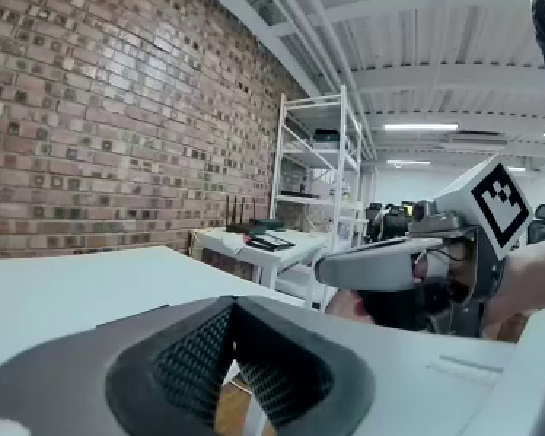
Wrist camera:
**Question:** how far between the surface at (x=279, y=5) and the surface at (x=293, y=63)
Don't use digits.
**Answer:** eighty-seven centimetres

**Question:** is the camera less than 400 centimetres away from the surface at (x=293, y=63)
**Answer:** yes

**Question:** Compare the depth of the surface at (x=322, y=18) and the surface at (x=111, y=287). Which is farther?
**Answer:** the surface at (x=322, y=18)

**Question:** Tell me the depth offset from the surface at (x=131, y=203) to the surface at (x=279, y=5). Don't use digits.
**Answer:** forty-two centimetres

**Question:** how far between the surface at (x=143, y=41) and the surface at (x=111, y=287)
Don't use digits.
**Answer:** one hundred thirteen centimetres

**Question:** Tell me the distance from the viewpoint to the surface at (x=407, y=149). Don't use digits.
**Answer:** four hundred ninety-nine centimetres

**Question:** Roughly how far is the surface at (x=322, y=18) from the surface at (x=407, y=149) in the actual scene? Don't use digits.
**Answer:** four hundred fifty-five centimetres

